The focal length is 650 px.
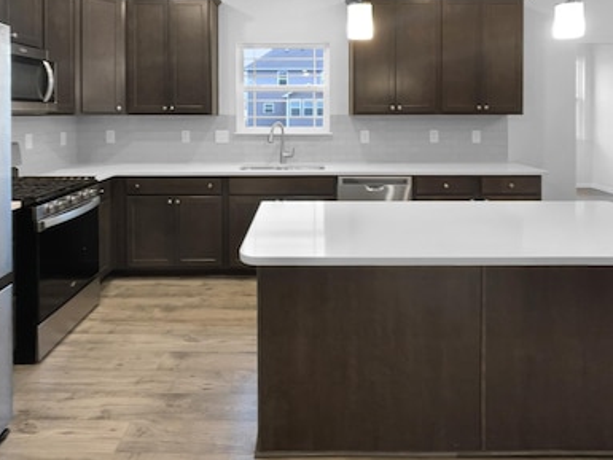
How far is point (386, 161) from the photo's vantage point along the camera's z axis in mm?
5807

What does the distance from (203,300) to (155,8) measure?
2.42 metres

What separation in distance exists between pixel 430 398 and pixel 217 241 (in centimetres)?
297

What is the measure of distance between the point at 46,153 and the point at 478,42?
3599 millimetres

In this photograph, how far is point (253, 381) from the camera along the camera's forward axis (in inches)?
125

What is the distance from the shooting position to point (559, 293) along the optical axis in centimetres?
240

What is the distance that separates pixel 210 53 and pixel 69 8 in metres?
1.16

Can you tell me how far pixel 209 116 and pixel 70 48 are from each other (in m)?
1.38

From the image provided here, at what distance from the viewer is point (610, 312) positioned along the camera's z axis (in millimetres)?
2414

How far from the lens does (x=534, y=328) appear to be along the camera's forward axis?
2.42 m

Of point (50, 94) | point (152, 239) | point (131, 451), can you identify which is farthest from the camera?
point (152, 239)

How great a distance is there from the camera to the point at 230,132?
577cm

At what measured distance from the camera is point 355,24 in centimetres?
274

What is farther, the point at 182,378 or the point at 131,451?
the point at 182,378

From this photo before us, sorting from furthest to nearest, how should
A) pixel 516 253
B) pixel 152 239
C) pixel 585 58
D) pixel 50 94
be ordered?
pixel 585 58
pixel 152 239
pixel 50 94
pixel 516 253

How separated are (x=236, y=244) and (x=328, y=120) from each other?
146 centimetres

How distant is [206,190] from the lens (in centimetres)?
508

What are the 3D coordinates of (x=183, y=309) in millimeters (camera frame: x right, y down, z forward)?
(-828, 531, 4389)

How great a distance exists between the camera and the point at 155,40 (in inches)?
205

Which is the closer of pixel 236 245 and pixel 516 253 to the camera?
pixel 516 253

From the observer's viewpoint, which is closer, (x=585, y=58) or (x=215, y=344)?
(x=215, y=344)

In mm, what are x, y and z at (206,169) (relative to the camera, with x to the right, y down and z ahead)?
(-827, -499, 5286)

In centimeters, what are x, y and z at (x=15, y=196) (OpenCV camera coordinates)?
(-154, -18, 336)
